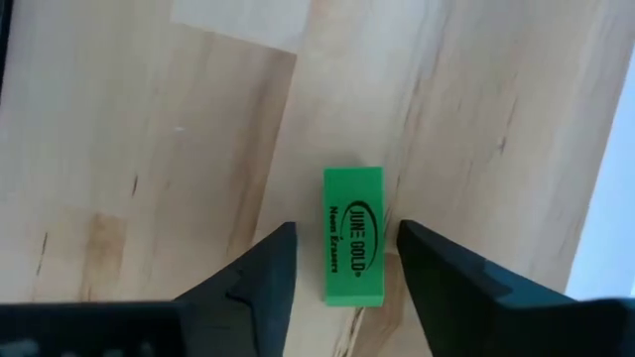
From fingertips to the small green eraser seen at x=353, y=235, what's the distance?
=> 1.4cm.
